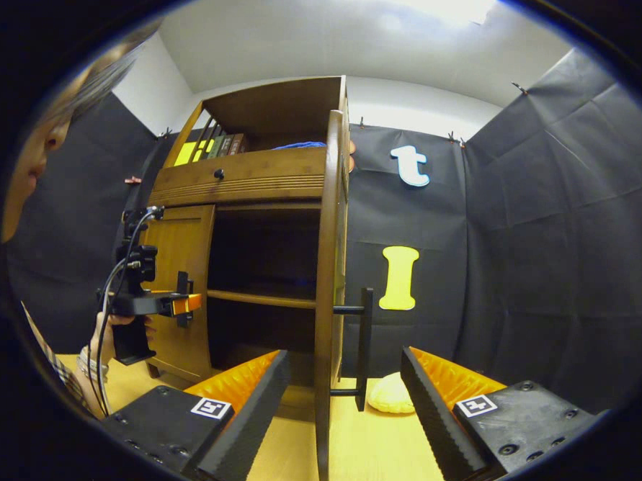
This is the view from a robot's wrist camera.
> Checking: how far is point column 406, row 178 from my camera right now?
It's 105.3 cm away.
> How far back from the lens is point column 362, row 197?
It's about 105.0 cm away.
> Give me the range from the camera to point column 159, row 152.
Maybe 111.4 cm.
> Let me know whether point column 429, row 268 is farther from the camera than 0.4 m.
Yes
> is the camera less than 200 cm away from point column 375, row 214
Yes
